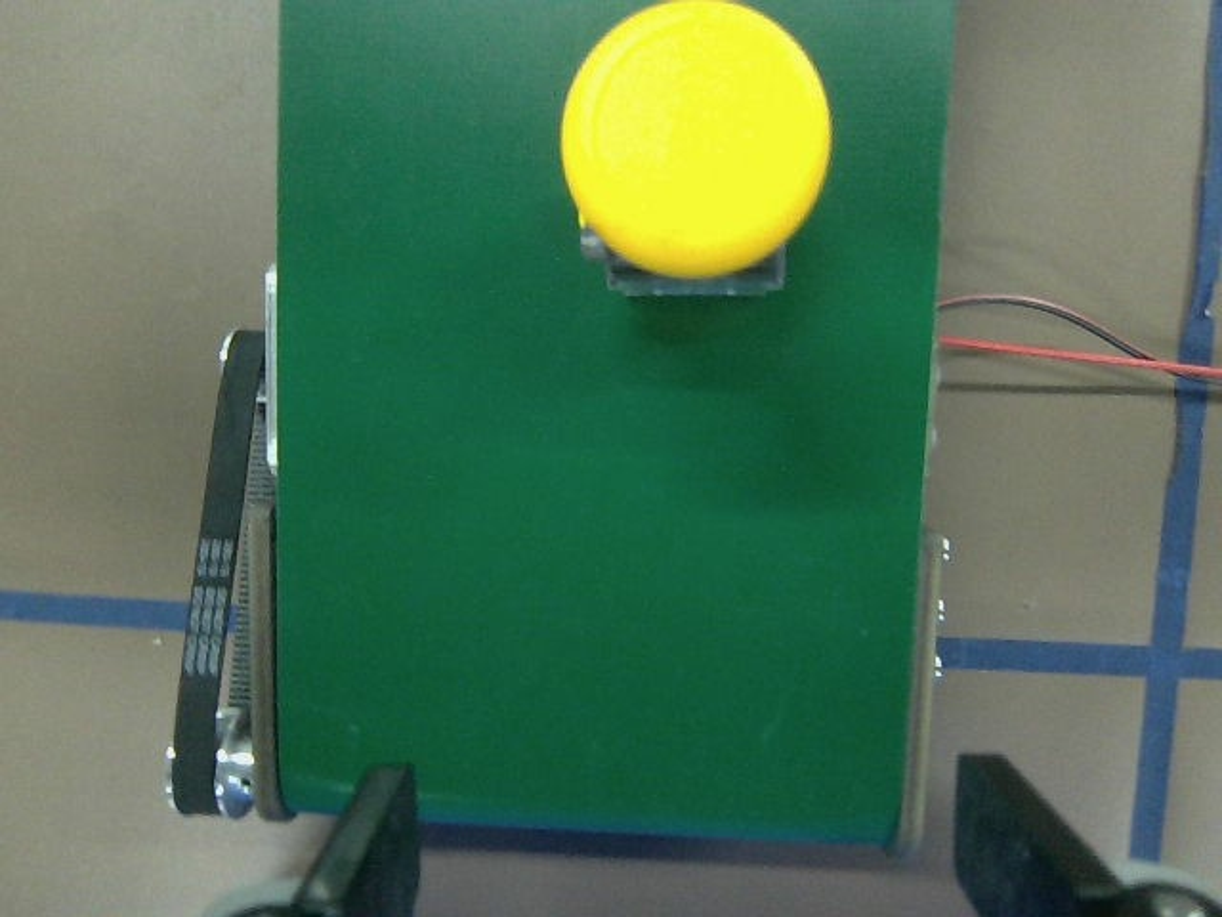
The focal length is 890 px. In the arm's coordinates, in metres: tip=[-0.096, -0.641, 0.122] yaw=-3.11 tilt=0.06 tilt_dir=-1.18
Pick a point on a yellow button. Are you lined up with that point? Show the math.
Yellow button: pixel (697, 123)
Where the gripper would land: (670, 692)
Gap right in the image: about 0.005 m
Gap up in the image: about 0.112 m
Image right, in the arm's axes = (cos(yaw), sin(yaw)) = (cos(-3.11), sin(-3.11)) = (-1.000, -0.032)
Image up, in the arm's axes = (-sin(yaw), cos(yaw)) = (0.032, -1.000)
Move = gap right * image right + gap up * image up = 0.005 * (-1.000, -0.032) + 0.112 * (0.032, -1.000) = (-0.001, -0.112) m
Goal = tip + move = (-0.096, -0.641) + (-0.001, -0.112) = (-0.097, -0.753) m
Length of the move = sqrt((-0.001)^2 + (-0.112)^2) = 0.112 m
Lined up (within 0.02 m)? 0.112 >= 0.02, so no
